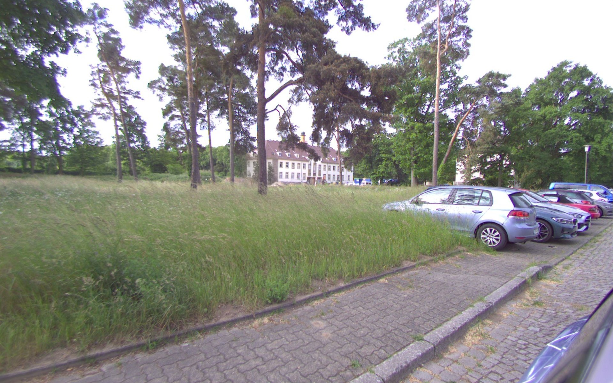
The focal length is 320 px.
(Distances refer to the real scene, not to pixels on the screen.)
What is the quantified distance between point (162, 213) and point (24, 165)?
9630cm

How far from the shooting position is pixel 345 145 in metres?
13.7

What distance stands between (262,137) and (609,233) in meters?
13.6

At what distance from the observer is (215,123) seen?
5185 cm

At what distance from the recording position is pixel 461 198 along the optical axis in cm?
820

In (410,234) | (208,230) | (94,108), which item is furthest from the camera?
(94,108)

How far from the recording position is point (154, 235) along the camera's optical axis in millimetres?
3973

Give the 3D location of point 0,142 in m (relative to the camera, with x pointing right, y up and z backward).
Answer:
(-66.13, 9.60, -69.37)

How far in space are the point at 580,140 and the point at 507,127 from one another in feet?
41.5

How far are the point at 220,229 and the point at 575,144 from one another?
2974 inches

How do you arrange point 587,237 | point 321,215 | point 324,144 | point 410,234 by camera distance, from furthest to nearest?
point 324,144 → point 587,237 → point 410,234 → point 321,215

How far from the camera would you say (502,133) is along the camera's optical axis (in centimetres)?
6062

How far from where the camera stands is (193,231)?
13.6 feet

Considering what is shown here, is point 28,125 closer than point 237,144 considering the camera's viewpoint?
No

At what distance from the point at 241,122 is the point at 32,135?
2284 inches

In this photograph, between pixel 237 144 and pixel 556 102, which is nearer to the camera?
pixel 237 144

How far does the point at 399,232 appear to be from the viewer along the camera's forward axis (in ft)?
20.3

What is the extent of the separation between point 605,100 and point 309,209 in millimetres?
84045

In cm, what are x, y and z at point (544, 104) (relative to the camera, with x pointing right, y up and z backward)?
(5229, 1736, -6840)

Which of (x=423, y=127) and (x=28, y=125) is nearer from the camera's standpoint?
(x=423, y=127)

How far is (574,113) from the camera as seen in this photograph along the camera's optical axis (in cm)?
6009

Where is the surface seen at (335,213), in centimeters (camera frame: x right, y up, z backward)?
(59, -44, -570)

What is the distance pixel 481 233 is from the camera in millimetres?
7424
